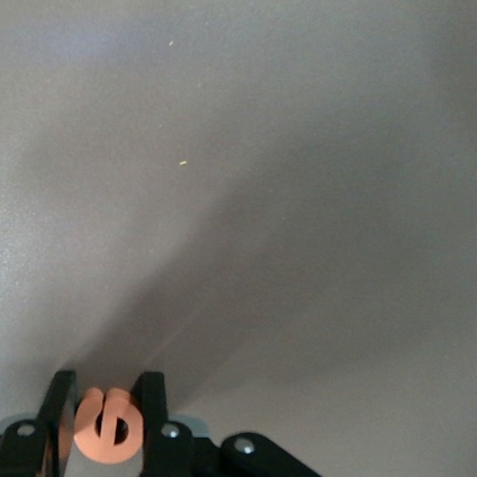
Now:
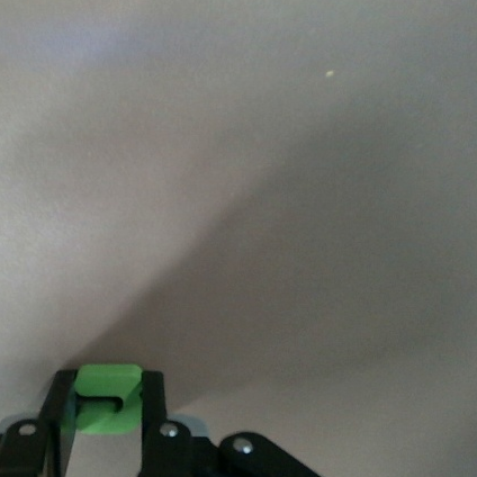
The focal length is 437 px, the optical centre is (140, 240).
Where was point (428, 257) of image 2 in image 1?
[314, 323]
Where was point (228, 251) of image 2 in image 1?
[114, 341]
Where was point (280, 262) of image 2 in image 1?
[167, 346]
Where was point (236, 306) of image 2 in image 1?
[130, 393]
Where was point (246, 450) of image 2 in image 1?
on the gripper
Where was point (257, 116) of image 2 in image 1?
[122, 209]
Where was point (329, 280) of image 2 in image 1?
[219, 357]
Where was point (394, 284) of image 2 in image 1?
[285, 353]
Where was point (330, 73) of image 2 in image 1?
[187, 160]
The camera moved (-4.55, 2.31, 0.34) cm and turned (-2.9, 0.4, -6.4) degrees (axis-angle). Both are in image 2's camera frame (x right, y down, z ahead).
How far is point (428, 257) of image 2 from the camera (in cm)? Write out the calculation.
Match in image 1: (314, 323)
Lens distortion: small
Without the rotation = (314, 323) rotated by (2.9, -0.4, 6.4) degrees = (300, 319)
Disparity in x = 300 - 428 = -128 px
Pixels from centre = 300 - 140 = 160 px
Depth = (focal length * move right - pixels from centre * move ahead) / disparity = (437 * (-4.55) - 160 * 0.34) / (-128) = (-1988.35 - 54.4) / (-128) = -2042.75 / (-128) = 16.0 cm
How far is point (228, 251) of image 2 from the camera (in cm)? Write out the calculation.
Match in image 1: (114, 341)
Lens distortion: small
Without the rotation = (114, 341) rotated by (2.9, -0.4, 6.4) degrees = (101, 314)
Disparity in x = 101 - 228 = -127 px
Pixels from centre = 101 - 140 = -39 px
Depth = (focal length * move right - pixels from centre * move ahead) / disparity = (437 * (-4.55) - (-39) * 0.34) / (-127) = (-1988.35 - (-13.26)) / (-127) = -1975.09 / (-127) = 15.6 cm
